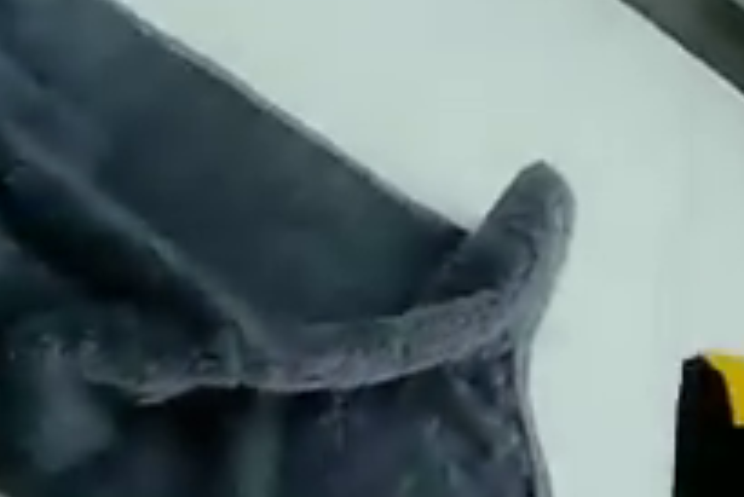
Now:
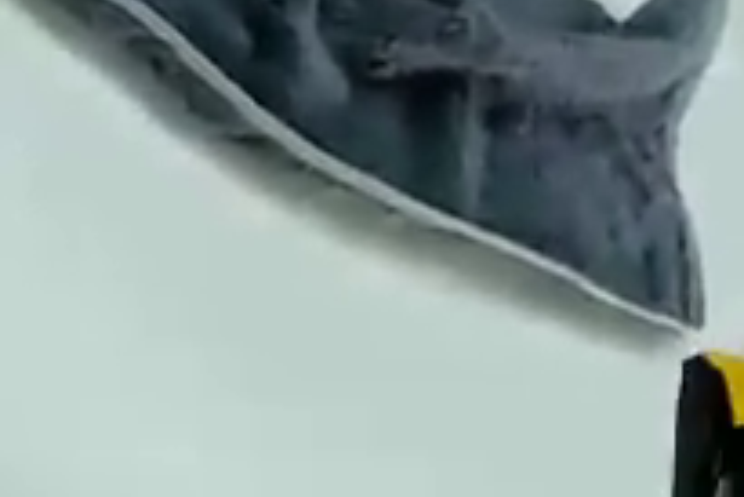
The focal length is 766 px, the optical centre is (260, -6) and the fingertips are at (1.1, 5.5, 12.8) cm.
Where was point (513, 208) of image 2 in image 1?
out of view
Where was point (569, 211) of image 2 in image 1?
out of view
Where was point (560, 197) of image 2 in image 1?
[374, 489]
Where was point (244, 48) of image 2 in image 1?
out of view
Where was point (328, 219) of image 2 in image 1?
out of view
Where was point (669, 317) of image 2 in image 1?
out of view
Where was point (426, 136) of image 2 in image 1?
[205, 462]
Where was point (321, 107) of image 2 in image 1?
[76, 458]
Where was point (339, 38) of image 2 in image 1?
[91, 378]
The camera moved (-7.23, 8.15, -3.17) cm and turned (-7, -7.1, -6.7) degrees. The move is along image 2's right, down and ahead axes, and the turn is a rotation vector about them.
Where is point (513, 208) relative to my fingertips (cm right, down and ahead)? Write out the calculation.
Same point in image 1: out of view, so can't triangulate
Estimated depth ~ 28.2 cm
Right of the camera ~ 10.0 cm
Down from the camera ~ 8.5 cm
Offset = (right, down, depth) - fingertips = (10.0, 8.5, 28.2) - (1.1, 5.5, 12.8) = (8.9, 3.0, 15.4) cm
Is that point where the fingertips would close? no
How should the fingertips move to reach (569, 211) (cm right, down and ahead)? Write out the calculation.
Same point in image 1: out of view, so can't triangulate
Estimated depth ~ 29.5 cm
Right of the camera ~ 13.0 cm
Down from the camera ~ 9.2 cm
Offset = (right, down, depth) - fingertips = (13.0, 9.2, 29.5) - (1.1, 5.5, 12.8) = (11.9, 3.7, 16.7) cm
Is that point where the fingertips would close? no
